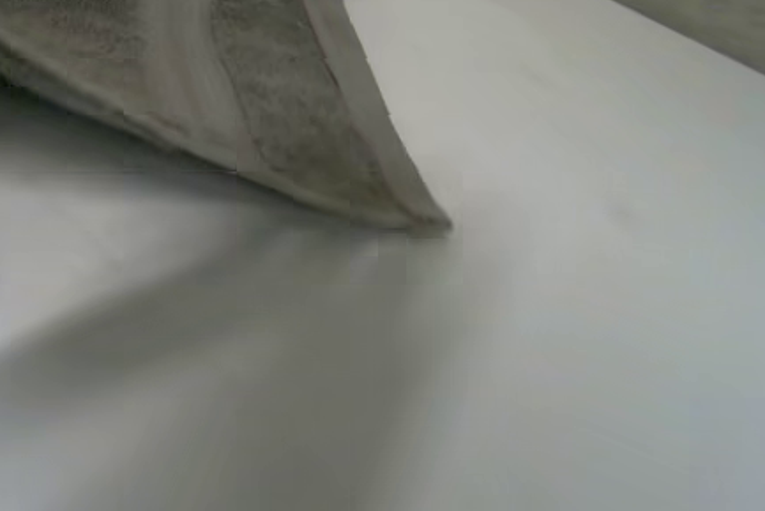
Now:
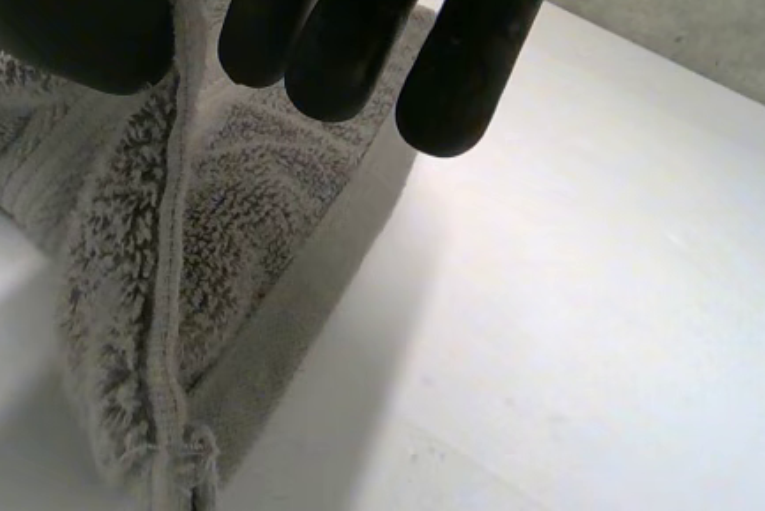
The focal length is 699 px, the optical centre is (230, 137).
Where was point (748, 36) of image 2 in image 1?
out of view
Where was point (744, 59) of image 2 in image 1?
out of view
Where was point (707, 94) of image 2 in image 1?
out of view
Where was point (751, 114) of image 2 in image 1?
out of view
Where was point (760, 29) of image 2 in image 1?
out of view
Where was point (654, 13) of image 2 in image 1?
out of view
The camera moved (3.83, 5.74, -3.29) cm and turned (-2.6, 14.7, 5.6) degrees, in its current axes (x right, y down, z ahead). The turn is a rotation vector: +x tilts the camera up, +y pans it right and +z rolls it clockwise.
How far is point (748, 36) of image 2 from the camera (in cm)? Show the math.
In image 1: out of view, so can't triangulate
Depth by eye ≈ 55.7 cm
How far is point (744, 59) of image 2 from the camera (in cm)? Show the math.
In image 1: out of view, so can't triangulate
Depth by eye ≈ 56.5 cm
